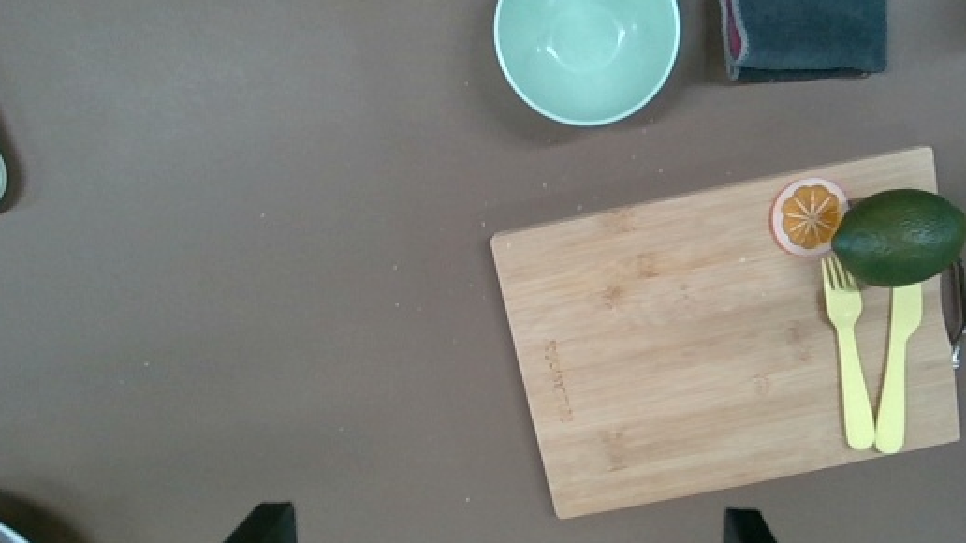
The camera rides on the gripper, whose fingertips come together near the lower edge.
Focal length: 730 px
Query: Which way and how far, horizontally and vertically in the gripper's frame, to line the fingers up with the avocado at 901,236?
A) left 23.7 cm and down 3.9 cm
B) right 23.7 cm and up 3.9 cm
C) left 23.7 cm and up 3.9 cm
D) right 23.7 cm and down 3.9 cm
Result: B
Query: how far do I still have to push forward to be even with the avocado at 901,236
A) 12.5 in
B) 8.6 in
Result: A
